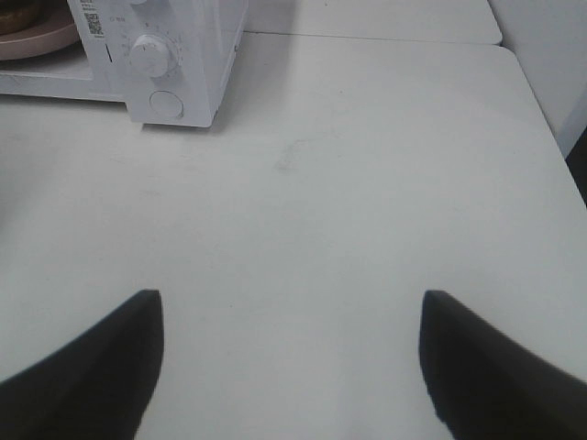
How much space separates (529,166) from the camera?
0.513 m

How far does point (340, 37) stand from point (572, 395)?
685 millimetres

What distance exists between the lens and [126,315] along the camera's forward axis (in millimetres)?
99

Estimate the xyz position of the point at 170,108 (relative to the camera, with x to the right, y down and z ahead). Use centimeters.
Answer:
(-13.6, -10.4, 50.7)

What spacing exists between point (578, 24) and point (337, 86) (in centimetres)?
27.8

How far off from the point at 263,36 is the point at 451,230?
1.376 feet

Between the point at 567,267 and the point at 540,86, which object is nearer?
the point at 567,267

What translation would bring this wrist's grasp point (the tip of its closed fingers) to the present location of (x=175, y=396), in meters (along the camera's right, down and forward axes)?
(-0.087, 0.112, 0.221)

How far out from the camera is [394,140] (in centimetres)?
53.9

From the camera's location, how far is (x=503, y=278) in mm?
413

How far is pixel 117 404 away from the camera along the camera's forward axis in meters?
0.090

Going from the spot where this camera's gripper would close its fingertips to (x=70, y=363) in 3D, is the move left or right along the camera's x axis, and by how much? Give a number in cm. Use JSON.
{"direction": "left", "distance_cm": 3.9}

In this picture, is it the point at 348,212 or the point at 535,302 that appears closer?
the point at 535,302

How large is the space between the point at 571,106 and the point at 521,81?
0.402 ft

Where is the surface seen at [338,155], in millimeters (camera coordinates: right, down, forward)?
(52, -54, 519)

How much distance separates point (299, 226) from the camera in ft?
1.471

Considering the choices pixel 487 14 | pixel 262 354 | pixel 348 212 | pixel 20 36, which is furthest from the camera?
pixel 487 14

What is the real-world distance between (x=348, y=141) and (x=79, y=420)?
19.10 inches

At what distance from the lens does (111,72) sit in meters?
0.478

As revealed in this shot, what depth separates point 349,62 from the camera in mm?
649

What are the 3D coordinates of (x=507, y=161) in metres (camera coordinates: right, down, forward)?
(0.240, -0.046, 0.518)

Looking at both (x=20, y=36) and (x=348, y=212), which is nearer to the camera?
(x=348, y=212)

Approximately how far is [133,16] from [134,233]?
20.2 centimetres

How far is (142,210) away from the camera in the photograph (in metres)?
0.459

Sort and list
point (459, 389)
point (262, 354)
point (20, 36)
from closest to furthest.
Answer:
1. point (459, 389)
2. point (262, 354)
3. point (20, 36)

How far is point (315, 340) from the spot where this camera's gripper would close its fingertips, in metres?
0.263

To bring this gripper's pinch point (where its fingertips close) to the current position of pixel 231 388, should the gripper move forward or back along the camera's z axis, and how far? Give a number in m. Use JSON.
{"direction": "forward", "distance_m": 0.224}
